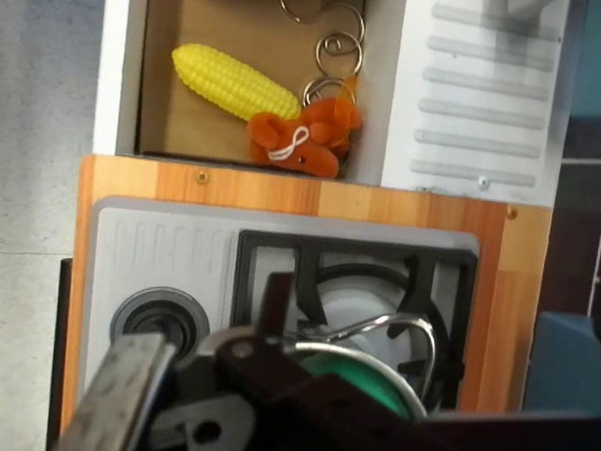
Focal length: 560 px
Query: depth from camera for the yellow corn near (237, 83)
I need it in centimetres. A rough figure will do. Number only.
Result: 35
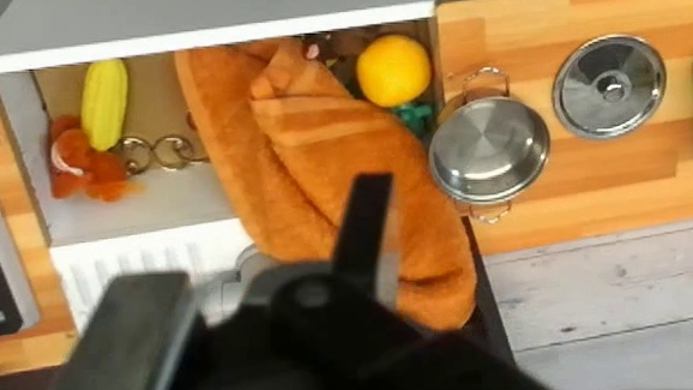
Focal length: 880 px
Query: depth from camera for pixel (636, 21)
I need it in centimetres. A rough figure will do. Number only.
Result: 65
